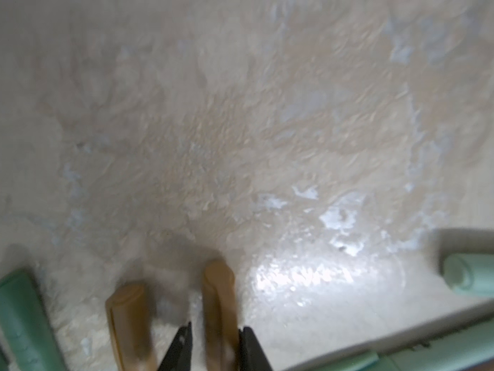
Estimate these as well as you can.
how far from the golden brown pen cap at (218, 291) are the gripper tips right now
[mm]
Close to 24 millimeters.
